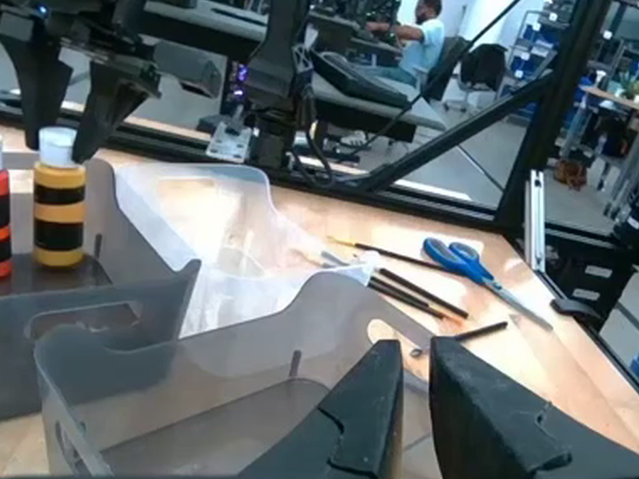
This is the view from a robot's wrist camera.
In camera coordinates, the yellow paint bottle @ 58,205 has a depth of 17 in.
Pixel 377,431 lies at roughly 3 in from the camera.
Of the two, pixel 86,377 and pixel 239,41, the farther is pixel 239,41.
